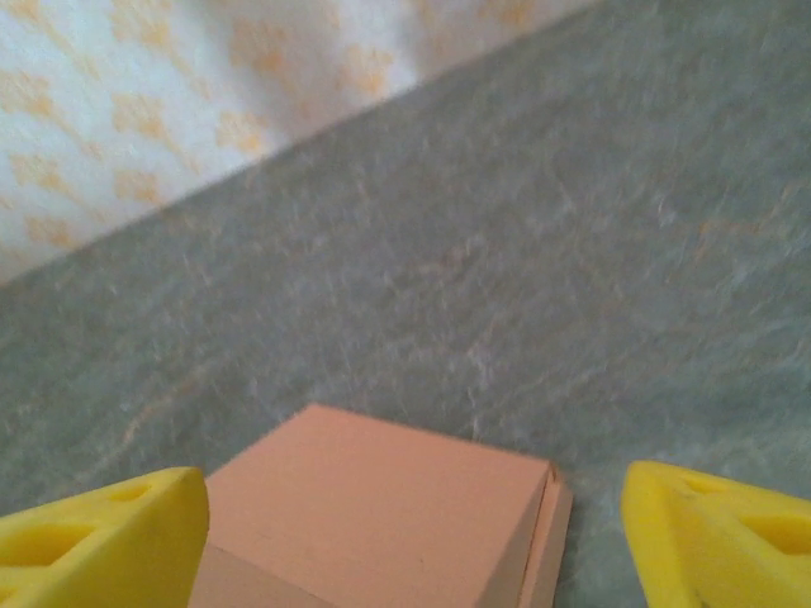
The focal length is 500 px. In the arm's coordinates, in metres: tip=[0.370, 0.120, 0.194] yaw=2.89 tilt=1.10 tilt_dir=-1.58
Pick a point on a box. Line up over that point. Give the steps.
Box: pixel (350, 509)
Where the gripper would land: (578, 568)
Error right in the picture ≈ -0.075 m
Error up in the picture ≈ 0.019 m
Picture right, in the arm's axes = (cos(yaw), sin(yaw)) = (cos(2.89), sin(2.89)) = (-0.969, 0.249)
Picture up, in the arm's axes = (-sin(yaw), cos(yaw)) = (-0.249, -0.969)
Move = error right × picture right + error up × picture up = -0.075 × (-0.969, 0.249) + 0.019 × (-0.249, -0.969) = (0.068, -0.037) m
New position = tip + move = (0.370, 0.120) + (0.068, -0.037) = (0.438, 0.083) m
Distance to move = √(0.068² + (-0.037)²) = 0.077 m
Lined up before moving (within 0.02 m)? 0.077 ≥ 0.02, so no
